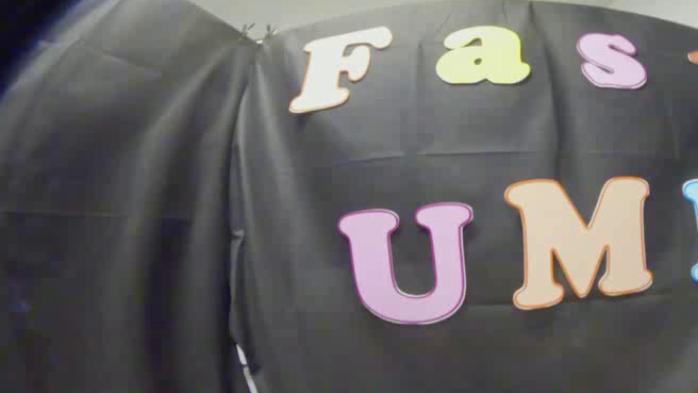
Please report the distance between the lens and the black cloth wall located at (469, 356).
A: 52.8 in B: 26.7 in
B: 26.7 in
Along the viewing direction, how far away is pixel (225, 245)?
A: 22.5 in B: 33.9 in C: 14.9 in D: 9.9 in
B: 33.9 in
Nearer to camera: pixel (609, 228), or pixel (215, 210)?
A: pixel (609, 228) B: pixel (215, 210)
A: pixel (609, 228)
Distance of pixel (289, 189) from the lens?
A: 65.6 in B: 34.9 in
B: 34.9 in
